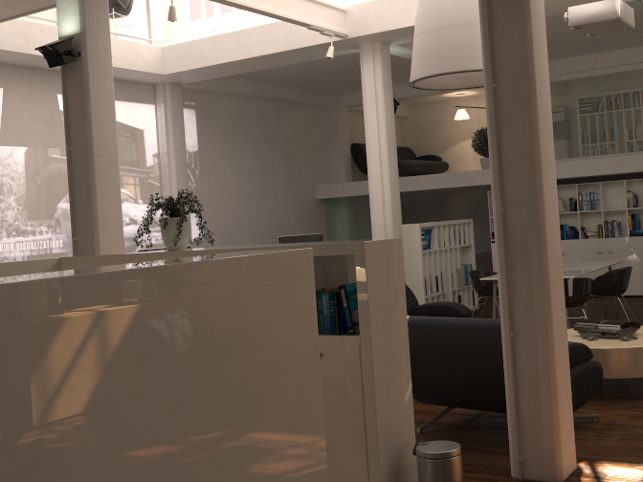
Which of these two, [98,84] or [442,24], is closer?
[98,84]

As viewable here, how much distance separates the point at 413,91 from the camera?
2083 centimetres

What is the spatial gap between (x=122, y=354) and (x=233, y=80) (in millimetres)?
15109

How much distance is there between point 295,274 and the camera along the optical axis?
5.05 metres

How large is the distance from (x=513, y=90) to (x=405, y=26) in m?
7.03

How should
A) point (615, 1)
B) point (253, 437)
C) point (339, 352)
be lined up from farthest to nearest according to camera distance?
point (615, 1), point (339, 352), point (253, 437)

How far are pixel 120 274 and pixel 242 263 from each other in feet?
2.89

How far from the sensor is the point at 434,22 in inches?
381

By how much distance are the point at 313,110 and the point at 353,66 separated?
3693 mm

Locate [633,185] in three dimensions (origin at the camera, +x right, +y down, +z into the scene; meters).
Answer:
(6.72, -1.20, 17.95)

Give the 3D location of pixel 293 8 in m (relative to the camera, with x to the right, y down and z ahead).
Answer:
(-0.41, -3.42, 12.37)

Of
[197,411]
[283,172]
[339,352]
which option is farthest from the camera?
[283,172]

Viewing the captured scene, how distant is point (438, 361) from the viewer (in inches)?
300

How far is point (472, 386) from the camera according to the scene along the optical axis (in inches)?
296

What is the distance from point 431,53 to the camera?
9680 mm

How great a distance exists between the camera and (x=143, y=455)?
3982 mm

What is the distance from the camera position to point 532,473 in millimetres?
6425

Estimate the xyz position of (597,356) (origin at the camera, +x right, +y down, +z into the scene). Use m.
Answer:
(2.85, 1.19, 8.68)

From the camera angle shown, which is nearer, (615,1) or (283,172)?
(615,1)

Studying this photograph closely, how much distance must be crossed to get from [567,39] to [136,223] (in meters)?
9.18

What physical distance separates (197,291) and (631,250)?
15203 mm

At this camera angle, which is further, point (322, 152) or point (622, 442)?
point (322, 152)

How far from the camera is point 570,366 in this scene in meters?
7.58
